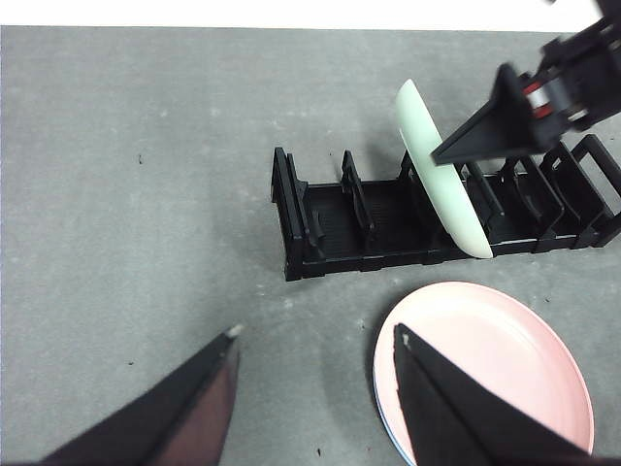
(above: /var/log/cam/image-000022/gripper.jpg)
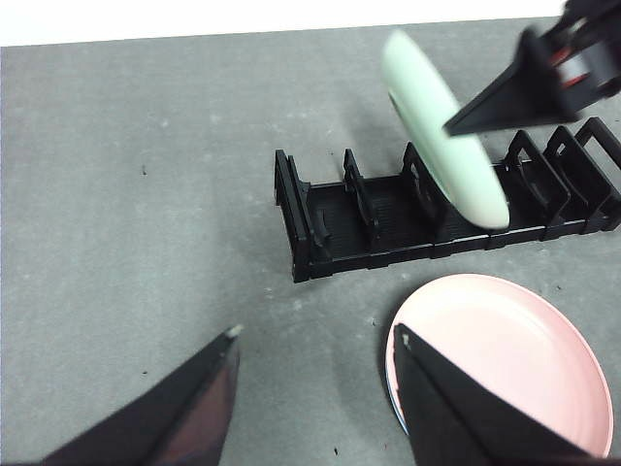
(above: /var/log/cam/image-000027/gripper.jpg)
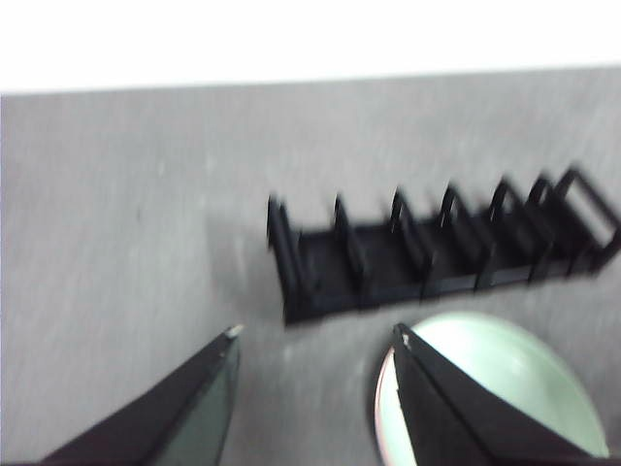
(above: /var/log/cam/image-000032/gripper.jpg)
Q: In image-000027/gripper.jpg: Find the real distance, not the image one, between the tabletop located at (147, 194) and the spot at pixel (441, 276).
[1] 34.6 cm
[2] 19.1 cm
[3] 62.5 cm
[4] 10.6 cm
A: 1
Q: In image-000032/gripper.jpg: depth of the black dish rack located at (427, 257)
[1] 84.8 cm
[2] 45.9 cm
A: 2
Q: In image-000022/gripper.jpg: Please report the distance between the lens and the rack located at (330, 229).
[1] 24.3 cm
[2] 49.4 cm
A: 2
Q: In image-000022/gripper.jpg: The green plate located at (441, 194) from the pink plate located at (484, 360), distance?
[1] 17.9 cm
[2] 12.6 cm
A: 1
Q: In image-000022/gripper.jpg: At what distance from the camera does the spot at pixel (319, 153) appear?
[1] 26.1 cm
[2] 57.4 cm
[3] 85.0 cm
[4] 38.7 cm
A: 2
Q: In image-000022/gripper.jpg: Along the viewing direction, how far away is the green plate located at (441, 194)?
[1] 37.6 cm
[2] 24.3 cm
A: 1
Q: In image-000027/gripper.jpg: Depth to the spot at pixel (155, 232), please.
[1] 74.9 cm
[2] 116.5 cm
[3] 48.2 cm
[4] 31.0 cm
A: 3
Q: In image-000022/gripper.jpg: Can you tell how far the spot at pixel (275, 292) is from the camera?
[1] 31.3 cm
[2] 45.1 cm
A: 2
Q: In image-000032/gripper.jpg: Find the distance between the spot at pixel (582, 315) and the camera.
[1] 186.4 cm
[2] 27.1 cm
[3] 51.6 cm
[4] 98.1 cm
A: 3
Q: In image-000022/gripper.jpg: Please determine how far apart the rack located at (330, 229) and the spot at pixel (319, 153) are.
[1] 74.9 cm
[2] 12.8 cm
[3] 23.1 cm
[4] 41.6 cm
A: 2
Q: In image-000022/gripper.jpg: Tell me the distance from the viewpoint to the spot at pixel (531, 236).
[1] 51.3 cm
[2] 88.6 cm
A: 1
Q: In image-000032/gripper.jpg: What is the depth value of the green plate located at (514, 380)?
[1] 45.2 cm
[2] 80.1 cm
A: 1
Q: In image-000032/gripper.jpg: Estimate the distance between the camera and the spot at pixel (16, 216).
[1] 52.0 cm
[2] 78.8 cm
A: 1
